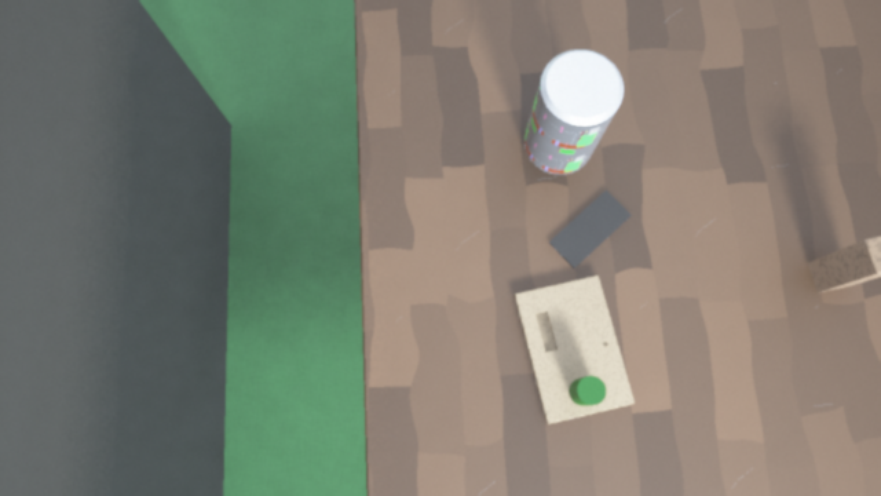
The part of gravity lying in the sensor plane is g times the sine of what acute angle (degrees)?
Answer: around 14 deg
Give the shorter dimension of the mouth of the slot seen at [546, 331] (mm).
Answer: around 11 millimeters
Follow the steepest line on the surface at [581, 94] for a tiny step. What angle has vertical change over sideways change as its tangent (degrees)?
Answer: around 0 deg
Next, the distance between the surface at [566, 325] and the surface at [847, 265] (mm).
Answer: around 238 millimeters
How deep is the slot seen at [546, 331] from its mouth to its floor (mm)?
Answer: around 6 millimeters
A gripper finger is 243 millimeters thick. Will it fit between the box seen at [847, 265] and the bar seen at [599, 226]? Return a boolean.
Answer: false
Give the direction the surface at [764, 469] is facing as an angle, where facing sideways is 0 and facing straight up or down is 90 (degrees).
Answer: around 90 deg
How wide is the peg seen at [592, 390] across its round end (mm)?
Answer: around 24 millimeters
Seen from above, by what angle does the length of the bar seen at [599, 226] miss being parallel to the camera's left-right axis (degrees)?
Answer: around 42 deg
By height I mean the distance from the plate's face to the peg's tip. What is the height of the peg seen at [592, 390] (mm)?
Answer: around 40 millimeters
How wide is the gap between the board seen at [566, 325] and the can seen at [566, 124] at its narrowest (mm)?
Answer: around 102 millimeters
